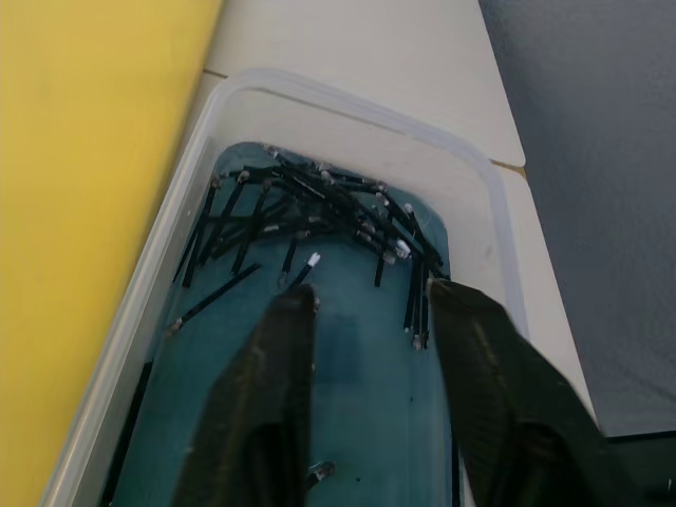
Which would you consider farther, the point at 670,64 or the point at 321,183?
the point at 670,64

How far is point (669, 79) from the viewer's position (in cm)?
30.5

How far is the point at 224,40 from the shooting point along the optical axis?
251 mm

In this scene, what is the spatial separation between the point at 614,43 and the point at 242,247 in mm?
342

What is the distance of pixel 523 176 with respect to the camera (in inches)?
13.19

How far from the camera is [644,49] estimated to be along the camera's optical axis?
311 mm

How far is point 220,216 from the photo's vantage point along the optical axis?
0.189 m

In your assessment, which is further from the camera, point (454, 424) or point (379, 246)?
point (379, 246)

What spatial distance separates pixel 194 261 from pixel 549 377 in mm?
145

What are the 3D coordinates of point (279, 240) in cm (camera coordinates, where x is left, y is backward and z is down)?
(2.7, -19.8, -0.7)

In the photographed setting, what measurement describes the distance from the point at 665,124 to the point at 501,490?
0.366 metres

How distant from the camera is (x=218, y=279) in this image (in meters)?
0.178

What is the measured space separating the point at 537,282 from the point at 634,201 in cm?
14.7

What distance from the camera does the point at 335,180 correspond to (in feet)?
0.731

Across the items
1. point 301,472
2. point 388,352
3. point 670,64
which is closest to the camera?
point 301,472

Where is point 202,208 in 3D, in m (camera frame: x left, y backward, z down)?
(0.061, -0.188, -0.021)

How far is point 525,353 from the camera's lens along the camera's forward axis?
0.070 metres

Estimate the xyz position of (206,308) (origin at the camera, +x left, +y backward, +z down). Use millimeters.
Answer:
(53, -169, 22)

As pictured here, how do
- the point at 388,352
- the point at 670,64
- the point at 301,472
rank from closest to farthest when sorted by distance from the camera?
the point at 301,472
the point at 388,352
the point at 670,64

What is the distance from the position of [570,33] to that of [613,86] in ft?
0.198

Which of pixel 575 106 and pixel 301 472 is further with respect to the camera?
pixel 575 106

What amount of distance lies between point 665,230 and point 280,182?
32.3cm

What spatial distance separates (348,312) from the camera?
19.8 centimetres
